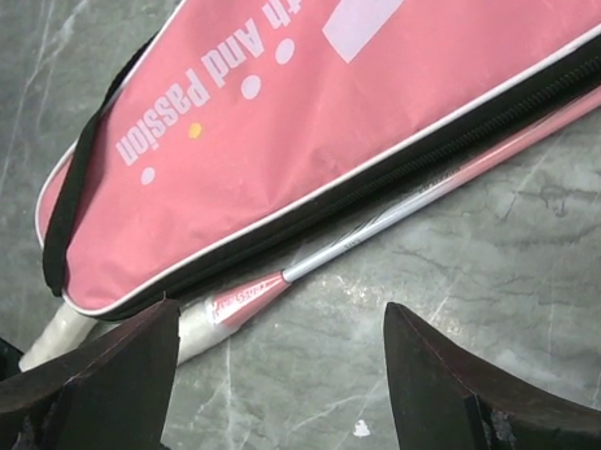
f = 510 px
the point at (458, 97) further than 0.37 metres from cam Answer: nope
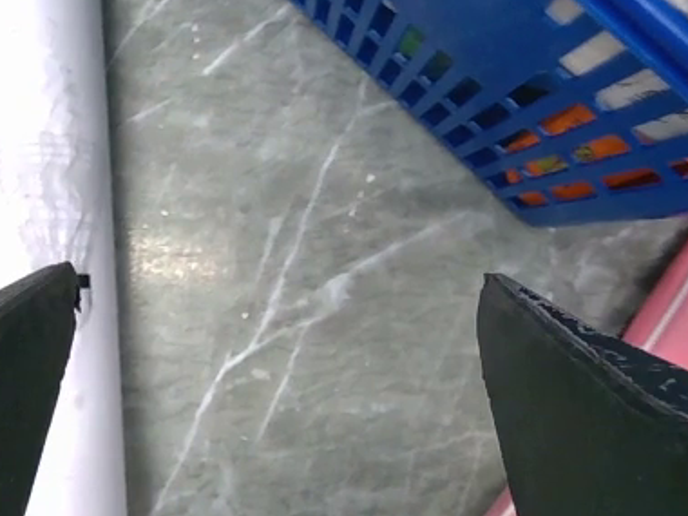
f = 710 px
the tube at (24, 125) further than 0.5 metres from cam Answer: nope
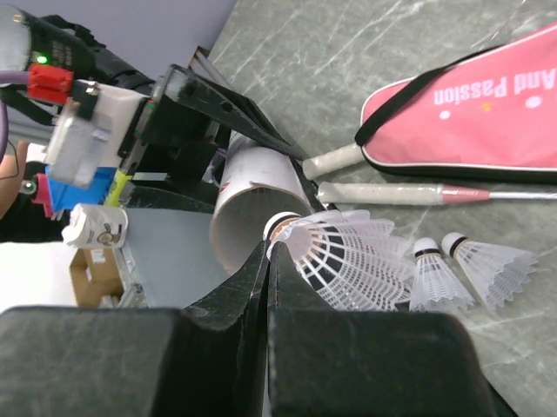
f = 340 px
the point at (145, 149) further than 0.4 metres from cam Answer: nope
